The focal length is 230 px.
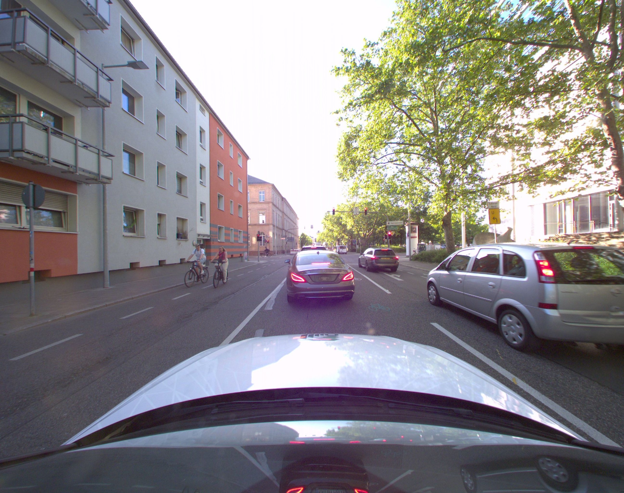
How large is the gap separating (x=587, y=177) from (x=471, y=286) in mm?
8534

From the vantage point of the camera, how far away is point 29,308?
6.21m

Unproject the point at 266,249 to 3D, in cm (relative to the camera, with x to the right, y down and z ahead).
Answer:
(-940, 82, 4438)

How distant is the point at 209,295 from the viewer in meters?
7.96

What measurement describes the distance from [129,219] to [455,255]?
13.7 metres

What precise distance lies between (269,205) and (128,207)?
34406mm

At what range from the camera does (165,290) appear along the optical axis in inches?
367

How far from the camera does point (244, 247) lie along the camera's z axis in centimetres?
2644

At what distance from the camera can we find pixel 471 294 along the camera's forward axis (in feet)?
14.8

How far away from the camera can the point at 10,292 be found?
6.57 m

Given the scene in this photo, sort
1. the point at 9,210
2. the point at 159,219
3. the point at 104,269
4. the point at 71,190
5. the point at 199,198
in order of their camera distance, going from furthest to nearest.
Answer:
the point at 199,198 → the point at 159,219 → the point at 104,269 → the point at 71,190 → the point at 9,210

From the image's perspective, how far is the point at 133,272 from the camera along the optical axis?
1094 cm

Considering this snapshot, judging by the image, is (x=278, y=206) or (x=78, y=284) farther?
(x=278, y=206)

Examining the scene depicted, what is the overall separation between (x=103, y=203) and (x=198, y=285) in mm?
4773

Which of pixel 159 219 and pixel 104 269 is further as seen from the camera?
pixel 159 219

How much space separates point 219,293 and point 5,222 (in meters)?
6.16

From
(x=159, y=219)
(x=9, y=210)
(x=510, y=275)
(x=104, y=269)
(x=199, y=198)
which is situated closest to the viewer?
(x=510, y=275)

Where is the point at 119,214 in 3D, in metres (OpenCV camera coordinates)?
(-8.40, -1.29, 9.98)

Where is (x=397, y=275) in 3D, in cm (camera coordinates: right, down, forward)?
(423, 157, 1219)

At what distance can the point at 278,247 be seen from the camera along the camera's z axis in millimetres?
50520

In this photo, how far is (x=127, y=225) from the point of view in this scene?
1139cm

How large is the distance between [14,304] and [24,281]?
2.32ft

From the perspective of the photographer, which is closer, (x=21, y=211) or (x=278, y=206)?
(x=21, y=211)
